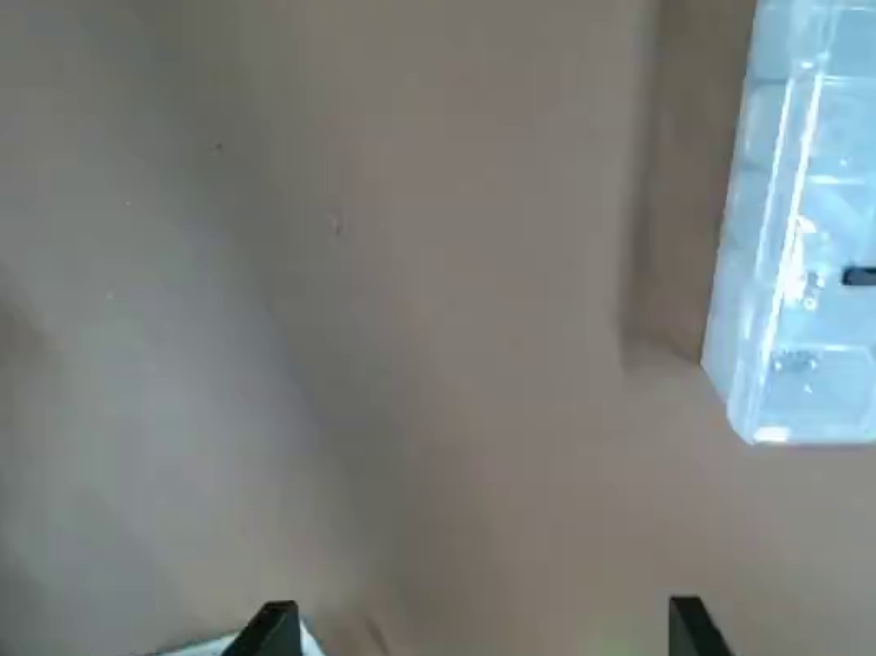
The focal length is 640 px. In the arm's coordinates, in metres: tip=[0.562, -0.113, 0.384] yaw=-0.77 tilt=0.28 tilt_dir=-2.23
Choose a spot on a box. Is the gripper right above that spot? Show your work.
Box: pixel (837, 228)
Spot straight below the gripper: (499, 264)
Error right in the image ≈ 0.221 m
Error up in the image ≈ 0.041 m
Image right, in the arm's axes = (cos(yaw), sin(yaw)) = (cos(-0.77), sin(-0.77)) = (0.718, -0.696)
Image up, in the arm's axes = (-sin(yaw), cos(yaw)) = (0.696, 0.718)
Move = error right × image right + error up × image up = 0.221 × (0.718, -0.696) + 0.041 × (0.696, 0.718) = (0.187, -0.124) m
New position = tip + move = (0.562, -0.113) + (0.187, -0.124) = (0.749, -0.237) m
Distance to move = √(0.187² + (-0.124)²) = 0.224 m
Lined up (within 0.02 m)? 0.224 ≥ 0.02, so no
